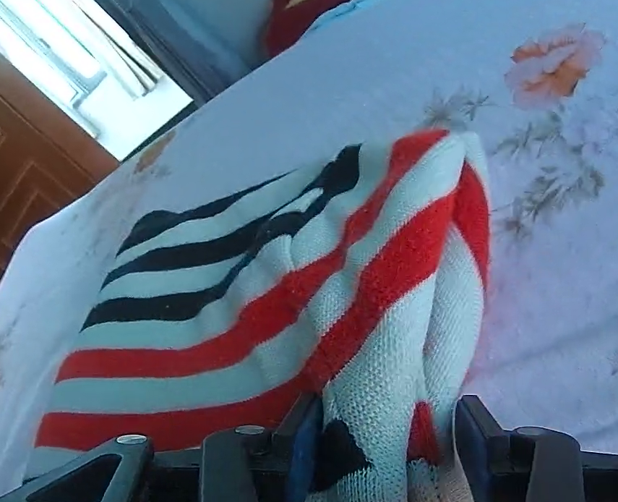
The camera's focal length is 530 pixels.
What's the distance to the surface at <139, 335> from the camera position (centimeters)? 24.4 cm
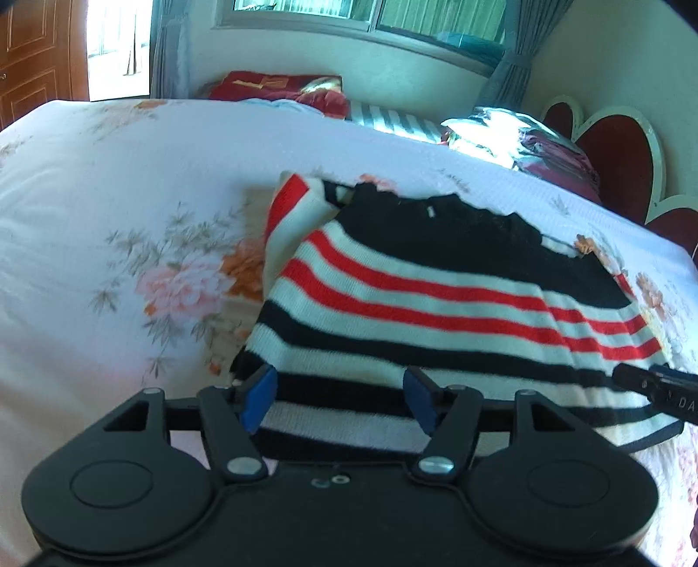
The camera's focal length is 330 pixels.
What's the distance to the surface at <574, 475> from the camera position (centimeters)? 4.8 cm
